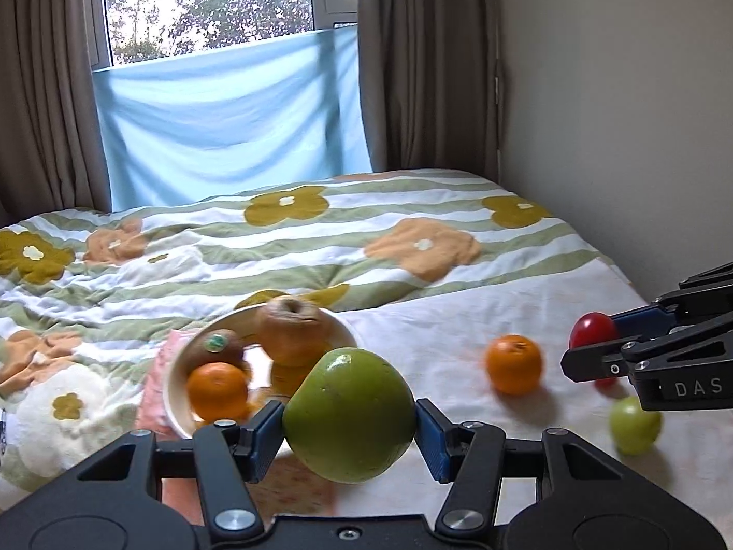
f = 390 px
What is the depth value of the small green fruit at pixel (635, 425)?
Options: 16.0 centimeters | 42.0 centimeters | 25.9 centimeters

25.9 centimeters

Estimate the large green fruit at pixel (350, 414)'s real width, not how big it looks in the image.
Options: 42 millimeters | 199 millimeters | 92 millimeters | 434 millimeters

42 millimeters

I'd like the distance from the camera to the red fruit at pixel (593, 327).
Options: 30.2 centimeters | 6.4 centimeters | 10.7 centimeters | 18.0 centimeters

18.0 centimeters

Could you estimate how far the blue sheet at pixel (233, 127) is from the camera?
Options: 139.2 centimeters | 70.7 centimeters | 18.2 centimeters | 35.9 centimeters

139.2 centimeters

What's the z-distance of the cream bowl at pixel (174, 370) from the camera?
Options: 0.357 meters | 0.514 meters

0.357 meters

